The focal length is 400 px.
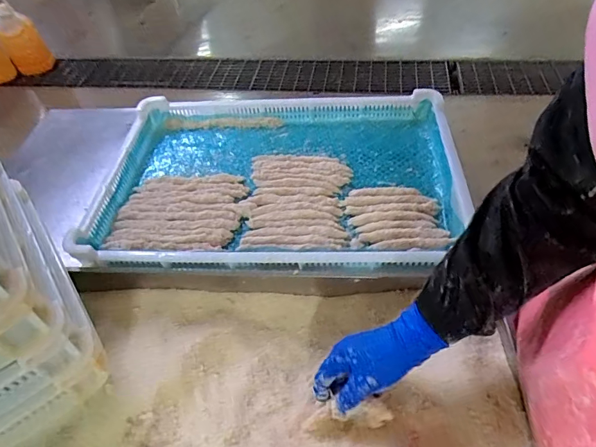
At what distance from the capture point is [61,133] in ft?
3.332

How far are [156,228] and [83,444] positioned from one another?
1.010 ft

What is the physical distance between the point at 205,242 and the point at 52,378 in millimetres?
263

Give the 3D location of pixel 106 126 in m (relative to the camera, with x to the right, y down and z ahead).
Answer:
(-0.482, -0.243, 1.003)

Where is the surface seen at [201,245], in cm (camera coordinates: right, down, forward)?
(-14.6, 3.3, 60.4)

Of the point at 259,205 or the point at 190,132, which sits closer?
the point at 259,205

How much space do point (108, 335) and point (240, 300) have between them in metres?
0.193

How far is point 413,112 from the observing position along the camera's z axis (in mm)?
782

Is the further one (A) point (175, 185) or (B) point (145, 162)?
(B) point (145, 162)

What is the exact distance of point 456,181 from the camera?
2.053ft

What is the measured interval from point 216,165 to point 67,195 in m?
0.352

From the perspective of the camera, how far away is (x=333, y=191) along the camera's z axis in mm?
664

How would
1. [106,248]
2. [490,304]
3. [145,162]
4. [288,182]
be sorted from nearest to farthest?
1. [490,304]
2. [106,248]
3. [288,182]
4. [145,162]

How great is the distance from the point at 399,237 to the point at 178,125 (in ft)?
1.738

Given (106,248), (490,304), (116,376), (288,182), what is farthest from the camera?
(288,182)

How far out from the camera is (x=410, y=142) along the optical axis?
2.455ft

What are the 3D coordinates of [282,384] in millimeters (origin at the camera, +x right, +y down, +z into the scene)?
(-20, 213, 528)

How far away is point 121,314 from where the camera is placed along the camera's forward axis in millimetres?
594

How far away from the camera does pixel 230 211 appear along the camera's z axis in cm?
64.4

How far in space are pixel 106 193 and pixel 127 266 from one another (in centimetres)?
16.5

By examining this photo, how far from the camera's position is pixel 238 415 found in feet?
1.605

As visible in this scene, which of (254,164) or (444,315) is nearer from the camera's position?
(444,315)

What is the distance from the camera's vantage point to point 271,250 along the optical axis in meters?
0.562
